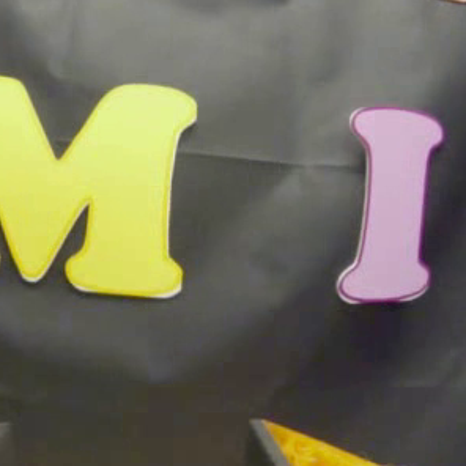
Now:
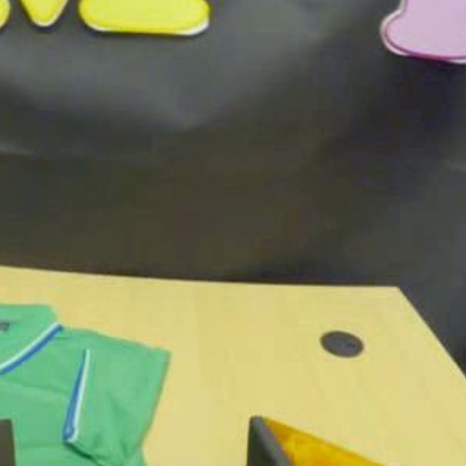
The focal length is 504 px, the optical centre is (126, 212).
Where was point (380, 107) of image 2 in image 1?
[333, 347]
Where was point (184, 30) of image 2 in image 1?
[160, 294]
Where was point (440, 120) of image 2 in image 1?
[388, 350]
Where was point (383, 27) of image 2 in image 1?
[339, 281]
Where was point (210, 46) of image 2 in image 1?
[182, 304]
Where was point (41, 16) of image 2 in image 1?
[29, 272]
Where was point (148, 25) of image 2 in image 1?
[127, 289]
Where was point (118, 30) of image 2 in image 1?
[100, 291]
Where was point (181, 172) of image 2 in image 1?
[150, 413]
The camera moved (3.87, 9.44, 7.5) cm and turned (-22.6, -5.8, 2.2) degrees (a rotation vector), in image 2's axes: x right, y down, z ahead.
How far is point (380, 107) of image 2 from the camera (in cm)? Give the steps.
Same point in image 1: (333, 347)
Lens distortion: too large to triangulate
Depth ≈ 55.4 cm
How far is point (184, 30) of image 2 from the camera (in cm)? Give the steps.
Same point in image 1: (160, 294)
Lens distortion: too large to triangulate
Depth ≈ 54.0 cm
